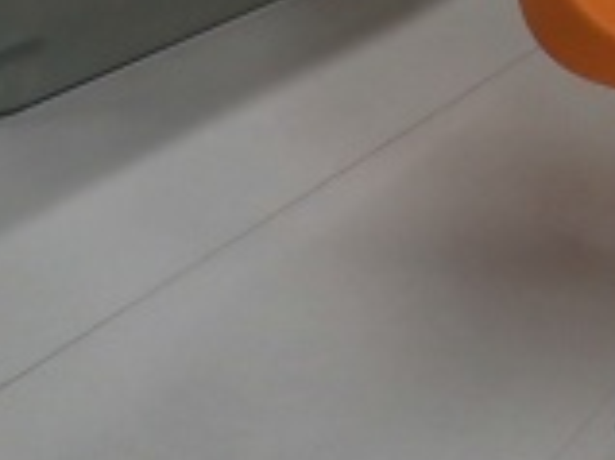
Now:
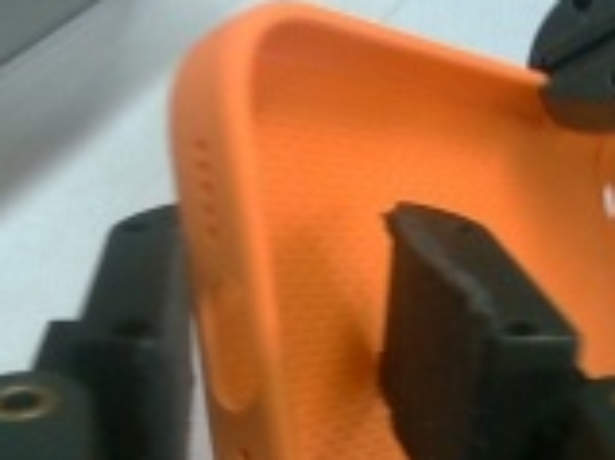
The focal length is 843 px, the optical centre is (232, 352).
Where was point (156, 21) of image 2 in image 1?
out of view
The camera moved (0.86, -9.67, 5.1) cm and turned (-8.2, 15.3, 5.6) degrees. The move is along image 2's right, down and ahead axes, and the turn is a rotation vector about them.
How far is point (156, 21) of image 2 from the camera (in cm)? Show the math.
Same point in image 1: out of view, so can't triangulate
Estimated depth ≈ 24.0 cm
